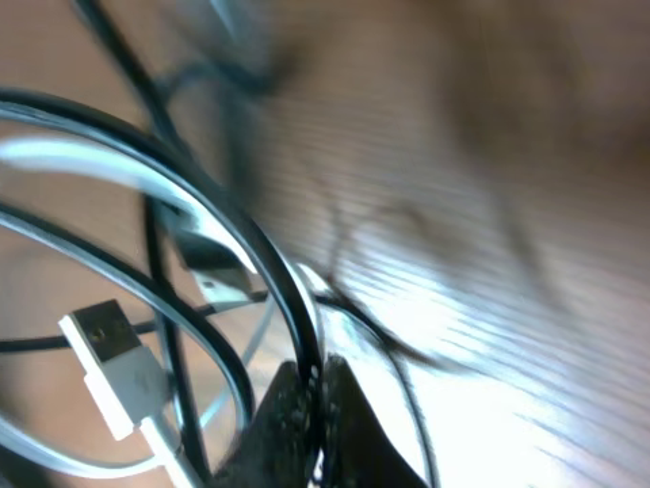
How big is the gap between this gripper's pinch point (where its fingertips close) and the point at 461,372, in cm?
9.2

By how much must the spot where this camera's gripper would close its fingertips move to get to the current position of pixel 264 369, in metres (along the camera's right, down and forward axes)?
(-0.025, 0.027, 0.121)

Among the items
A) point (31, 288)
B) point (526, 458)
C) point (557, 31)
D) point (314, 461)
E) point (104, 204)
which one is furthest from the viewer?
point (31, 288)

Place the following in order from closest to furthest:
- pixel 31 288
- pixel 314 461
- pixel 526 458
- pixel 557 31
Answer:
pixel 314 461
pixel 557 31
pixel 526 458
pixel 31 288

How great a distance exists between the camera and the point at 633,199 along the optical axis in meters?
0.134

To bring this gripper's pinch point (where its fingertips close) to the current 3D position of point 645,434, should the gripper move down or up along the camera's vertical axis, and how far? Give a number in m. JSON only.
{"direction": "down", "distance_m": 0.024}

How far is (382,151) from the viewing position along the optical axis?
0.171m

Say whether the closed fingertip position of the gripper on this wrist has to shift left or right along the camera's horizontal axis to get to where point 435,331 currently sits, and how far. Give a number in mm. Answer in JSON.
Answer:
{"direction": "right", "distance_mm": 47}

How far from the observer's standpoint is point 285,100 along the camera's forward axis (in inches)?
7.48

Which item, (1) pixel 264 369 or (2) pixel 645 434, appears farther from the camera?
(1) pixel 264 369

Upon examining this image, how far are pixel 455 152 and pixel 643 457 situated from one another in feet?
0.371

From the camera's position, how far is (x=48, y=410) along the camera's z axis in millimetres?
340

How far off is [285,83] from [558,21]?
4.04 inches

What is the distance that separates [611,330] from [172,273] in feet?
0.650

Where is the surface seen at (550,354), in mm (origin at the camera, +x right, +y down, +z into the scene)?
(75, 37, 150)

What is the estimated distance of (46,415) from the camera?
0.343 meters

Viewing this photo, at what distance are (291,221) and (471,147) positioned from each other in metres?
0.081

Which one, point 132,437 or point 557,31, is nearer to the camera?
point 557,31

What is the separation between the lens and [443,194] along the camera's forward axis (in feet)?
0.529

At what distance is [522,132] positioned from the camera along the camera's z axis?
0.479ft

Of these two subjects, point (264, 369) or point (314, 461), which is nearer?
point (314, 461)

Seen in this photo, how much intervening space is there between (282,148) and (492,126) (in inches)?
3.42

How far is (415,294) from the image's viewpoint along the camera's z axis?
17.2 centimetres

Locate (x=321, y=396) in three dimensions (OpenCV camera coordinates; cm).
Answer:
(-0.1, 2.8, 8.0)

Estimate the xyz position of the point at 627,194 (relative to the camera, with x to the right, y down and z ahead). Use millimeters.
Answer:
(90, -15, 134)

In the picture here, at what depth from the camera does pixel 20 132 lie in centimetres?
31.0

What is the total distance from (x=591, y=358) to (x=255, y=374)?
14.4 centimetres
